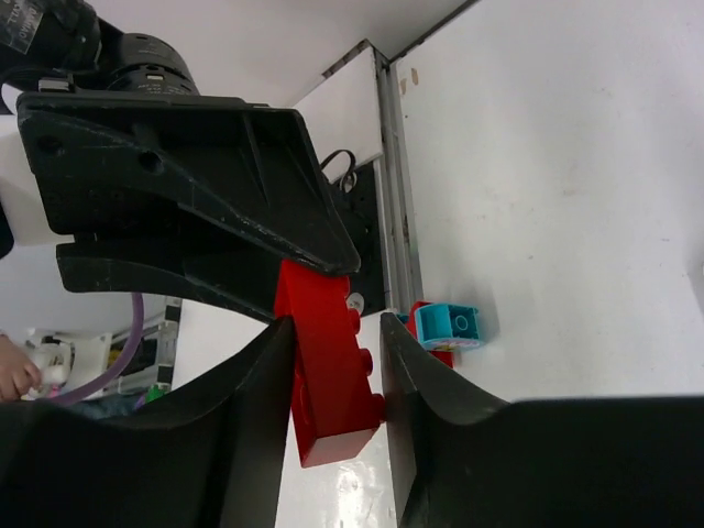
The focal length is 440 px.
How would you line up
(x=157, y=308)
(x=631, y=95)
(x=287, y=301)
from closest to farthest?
(x=287, y=301)
(x=631, y=95)
(x=157, y=308)

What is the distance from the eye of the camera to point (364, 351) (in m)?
0.14

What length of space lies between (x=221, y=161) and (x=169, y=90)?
6.4 centimetres

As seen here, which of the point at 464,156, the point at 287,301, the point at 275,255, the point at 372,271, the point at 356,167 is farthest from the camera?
the point at 356,167

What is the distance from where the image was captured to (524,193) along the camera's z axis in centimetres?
40.1

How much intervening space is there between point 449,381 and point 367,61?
2.033ft

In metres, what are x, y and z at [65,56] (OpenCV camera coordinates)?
(-0.136, -0.099, 0.202)

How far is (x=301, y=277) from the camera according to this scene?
15.1cm

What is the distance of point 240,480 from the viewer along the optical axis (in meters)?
0.07

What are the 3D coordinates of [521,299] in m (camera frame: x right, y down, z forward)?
(0.146, 0.028, 0.377)

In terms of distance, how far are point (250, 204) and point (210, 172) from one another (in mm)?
22

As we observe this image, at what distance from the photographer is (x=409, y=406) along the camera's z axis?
73 millimetres

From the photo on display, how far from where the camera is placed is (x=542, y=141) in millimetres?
401

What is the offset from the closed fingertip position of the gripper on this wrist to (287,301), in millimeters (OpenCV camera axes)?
(-17, -7, 0)

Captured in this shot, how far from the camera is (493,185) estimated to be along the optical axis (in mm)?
426

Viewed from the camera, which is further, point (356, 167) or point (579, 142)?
point (356, 167)

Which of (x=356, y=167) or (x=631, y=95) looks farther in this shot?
(x=356, y=167)

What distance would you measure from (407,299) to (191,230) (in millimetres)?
301

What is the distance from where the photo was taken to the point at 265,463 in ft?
0.30

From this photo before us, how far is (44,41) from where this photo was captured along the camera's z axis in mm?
194

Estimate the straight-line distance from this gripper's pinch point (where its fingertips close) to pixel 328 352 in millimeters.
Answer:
15

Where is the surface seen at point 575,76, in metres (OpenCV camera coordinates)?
(0.203, -0.175, 0.394)

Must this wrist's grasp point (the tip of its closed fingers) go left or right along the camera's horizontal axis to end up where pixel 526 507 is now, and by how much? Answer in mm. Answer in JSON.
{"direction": "right", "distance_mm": 18}

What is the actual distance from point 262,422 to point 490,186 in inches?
15.32

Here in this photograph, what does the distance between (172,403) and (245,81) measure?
705mm

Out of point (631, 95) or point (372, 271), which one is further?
point (372, 271)

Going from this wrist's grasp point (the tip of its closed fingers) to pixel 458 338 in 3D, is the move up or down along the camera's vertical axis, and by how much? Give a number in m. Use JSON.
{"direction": "down", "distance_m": 0.040}
